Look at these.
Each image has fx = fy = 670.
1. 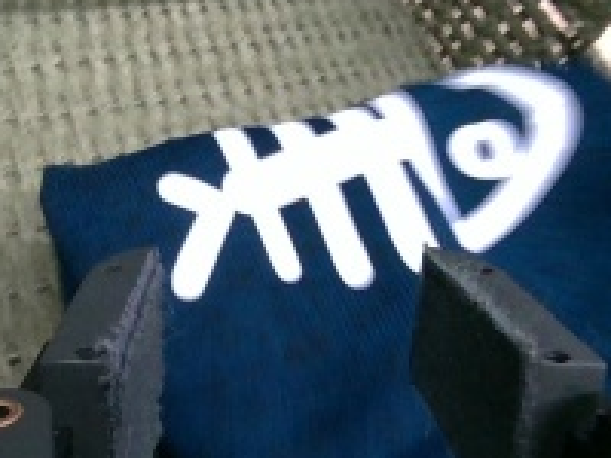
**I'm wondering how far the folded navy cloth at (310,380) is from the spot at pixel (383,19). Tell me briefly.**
My estimate is 0.232 m.

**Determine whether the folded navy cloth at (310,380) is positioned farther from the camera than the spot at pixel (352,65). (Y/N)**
N

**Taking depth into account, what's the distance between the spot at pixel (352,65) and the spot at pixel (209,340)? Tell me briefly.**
About 0.191 m apart.

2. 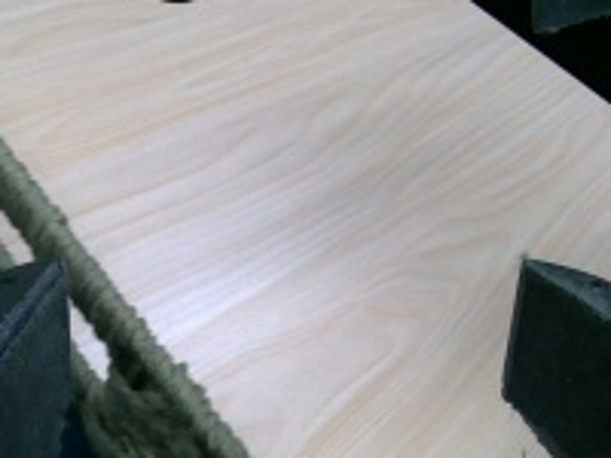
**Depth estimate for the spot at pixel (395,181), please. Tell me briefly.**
Around 0.401 m.

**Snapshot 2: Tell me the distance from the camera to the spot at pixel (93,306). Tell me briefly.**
The depth is 0.148 m.

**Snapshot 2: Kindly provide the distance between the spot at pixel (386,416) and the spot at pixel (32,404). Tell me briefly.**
approx 0.234 m

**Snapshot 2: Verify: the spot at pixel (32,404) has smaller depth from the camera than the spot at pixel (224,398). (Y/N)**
Y

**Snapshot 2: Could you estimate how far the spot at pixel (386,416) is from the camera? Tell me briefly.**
0.294 m.

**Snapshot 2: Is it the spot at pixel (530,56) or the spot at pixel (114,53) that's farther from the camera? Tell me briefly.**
the spot at pixel (530,56)

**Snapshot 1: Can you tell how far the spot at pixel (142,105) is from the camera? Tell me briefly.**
About 0.283 m.

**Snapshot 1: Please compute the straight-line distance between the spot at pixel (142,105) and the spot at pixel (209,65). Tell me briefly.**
Around 0.041 m, point to point.

